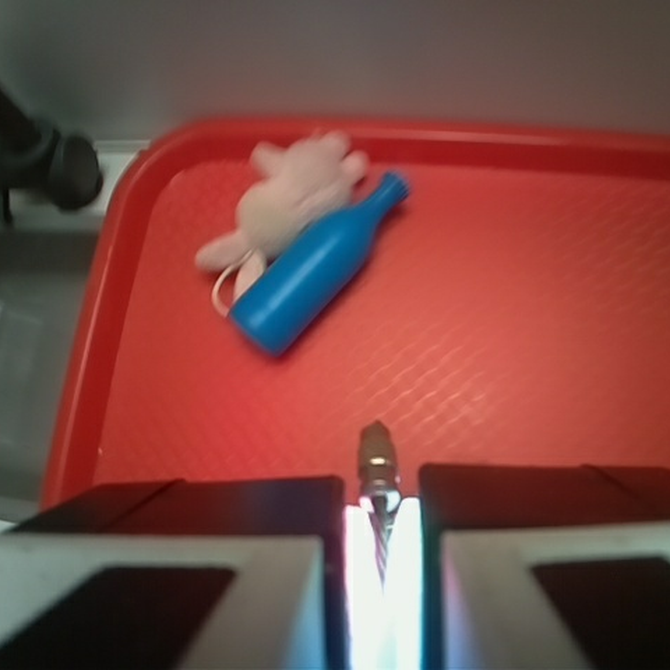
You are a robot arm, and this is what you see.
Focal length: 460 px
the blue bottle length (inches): 4.7
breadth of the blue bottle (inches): 1.3
